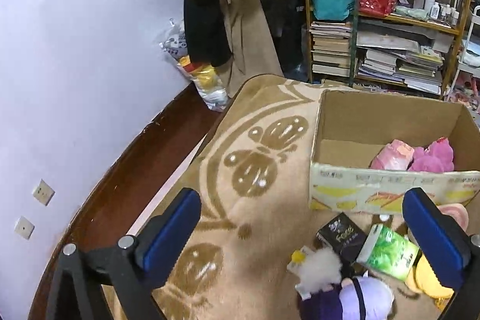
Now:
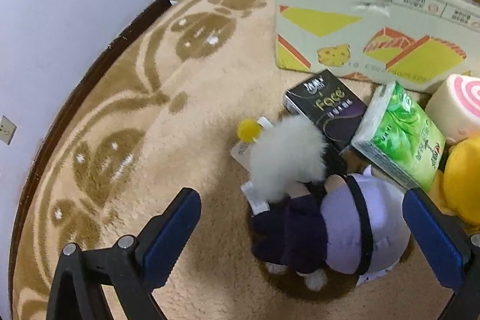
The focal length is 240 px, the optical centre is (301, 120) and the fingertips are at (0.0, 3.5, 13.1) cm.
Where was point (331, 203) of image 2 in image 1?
[344, 293]
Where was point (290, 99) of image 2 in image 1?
[320, 235]
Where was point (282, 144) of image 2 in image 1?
[319, 267]
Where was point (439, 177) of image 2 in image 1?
[413, 270]
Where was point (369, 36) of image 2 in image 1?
[368, 196]
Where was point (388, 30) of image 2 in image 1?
[379, 192]
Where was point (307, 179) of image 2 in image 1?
[332, 282]
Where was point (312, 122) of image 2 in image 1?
[334, 249]
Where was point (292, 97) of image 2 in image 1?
[322, 234]
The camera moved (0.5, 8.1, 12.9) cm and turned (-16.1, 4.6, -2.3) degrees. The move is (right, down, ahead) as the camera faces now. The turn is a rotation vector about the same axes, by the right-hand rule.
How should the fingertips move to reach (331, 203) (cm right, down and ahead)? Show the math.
Match in image 1: (344, 293)
Lens distortion: too large to triangulate
Estimated depth ≈ 13.6 cm
Right of the camera ≈ 1.8 cm
Down from the camera ≈ 4.9 cm
Offset = (right, down, depth) − fingertips = (1.8, 4.9, 13.6) − (0.0, 3.5, 13.1) = (1.8, 1.4, 0.5) cm
Between the fingers? maybe
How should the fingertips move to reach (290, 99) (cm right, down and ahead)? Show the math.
Match in image 1: (320, 235)
Lens distortion: too large to triangulate
Estimated depth ≈ 18.5 cm
Right of the camera = (x − centre x) × depth ÷ focal length = (290 − 301) × 18.5 ÷ 240 = -0.8 cm
Down from the camera = (y − centre y) × depth ÷ focal length = (99 − 120) × 18.5 ÷ 240 = -1.6 cm
Offset = (right, down, depth) − fingertips = (-0.8, -1.6, 18.5) − (0.0, 3.5, 13.1) = (-0.8, -5.1, 5.4) cm
Between the fingers? no
